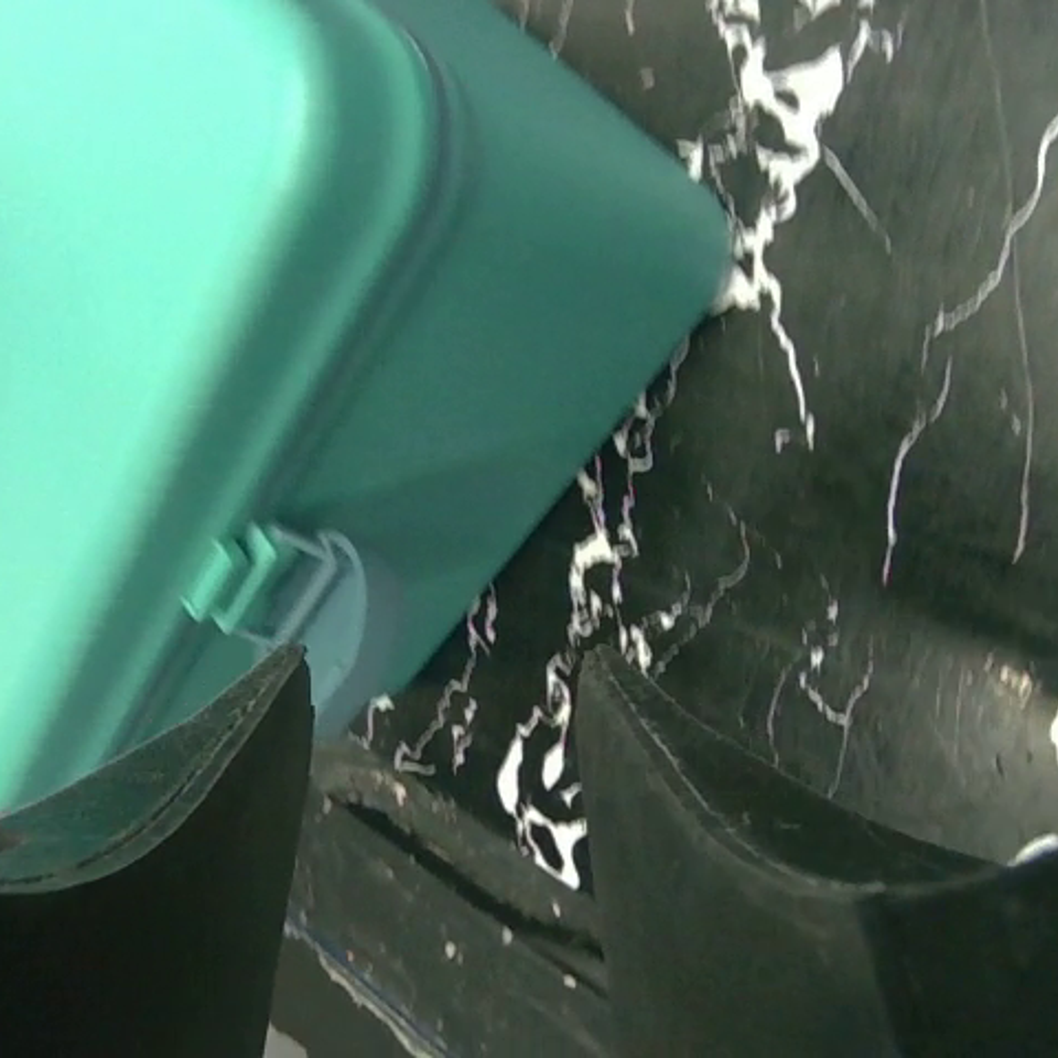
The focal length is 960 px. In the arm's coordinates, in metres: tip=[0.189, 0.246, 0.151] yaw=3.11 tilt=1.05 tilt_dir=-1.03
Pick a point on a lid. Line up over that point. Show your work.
Lid: at (175, 170)
Going straight down, the gripper lands at: (799, 587)
Offset right in the picture ≈ -0.044 m
Offset up in the picture ≈ 0.081 m
Picture right, in the arm's axes = (cos(yaw), sin(yaw)) = (cos(3.11), sin(3.11)) = (-1.000, 0.032)
Picture up, in the arm's axes = (-sin(yaw), cos(yaw)) = (-0.032, -1.000)
Move = offset right × picture right + offset up × picture up = -0.044 × (-1.000, 0.032) + 0.081 × (-0.032, -1.000) = (0.041, -0.082) m
Goal = tip + move = (0.189, 0.246) + (0.041, -0.082) = (0.230, 0.164) m
Length of the move = √(0.041² + (-0.082)²) = 0.092 m
Already lined up (within 0.02 m)? 0.092 ≥ 0.02, so no
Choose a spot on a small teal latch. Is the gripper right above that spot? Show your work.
Small teal latch: at (267, 574)
Going straight down, the gripper lands at: (799, 587)
Offset right in the picture ≈ -0.060 m
Offset up in the picture ≈ 0.009 m
Picture right, in the arm's axes = (cos(yaw), sin(yaw)) = (cos(3.11), sin(3.11)) = (-1.000, 0.032)
Picture up, in the arm's axes = (-sin(yaw), cos(yaw)) = (-0.032, -1.000)
Move = offset right × picture right + offset up × picture up = -0.060 × (-1.000, 0.032) + 0.009 × (-0.032, -1.000) = (0.060, -0.011) m
Goal = tip + move = (0.189, 0.246) + (0.060, -0.011) = (0.249, 0.235) m
Length of the move = √(0.060² + (-0.011)²) = 0.061 m
Lined up (within 0.02 m)? 0.061 ≥ 0.02, so no
